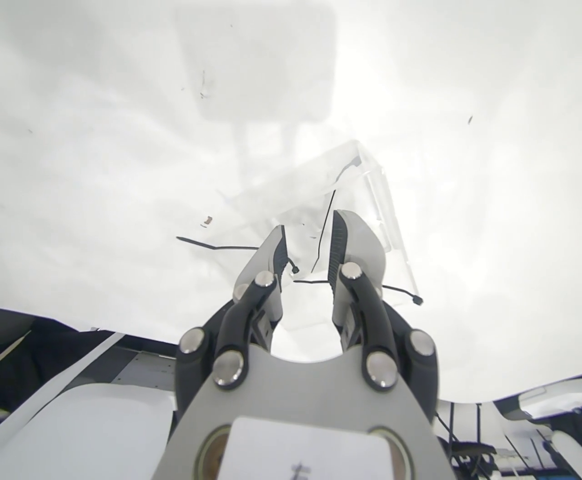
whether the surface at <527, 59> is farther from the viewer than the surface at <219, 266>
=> no
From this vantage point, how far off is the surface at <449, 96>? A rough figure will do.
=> about 10 cm
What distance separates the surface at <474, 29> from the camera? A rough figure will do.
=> about 9 cm
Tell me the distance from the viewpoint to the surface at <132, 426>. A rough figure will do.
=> about 25 cm
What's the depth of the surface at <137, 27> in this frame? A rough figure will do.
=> about 9 cm
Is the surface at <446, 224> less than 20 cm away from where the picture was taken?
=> yes
